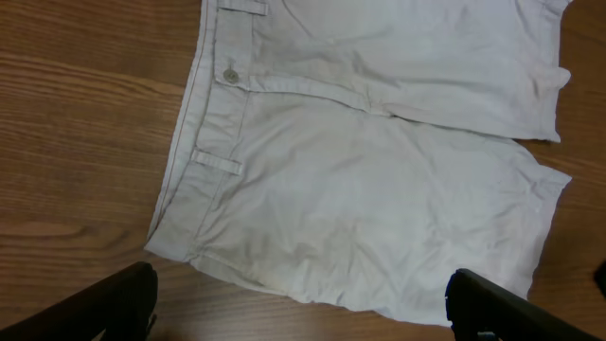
the fabric near (333, 200) offset from the gripper tips along pointing direction = 24cm
the fabric near (333, 200) L/R of the fingertips = right
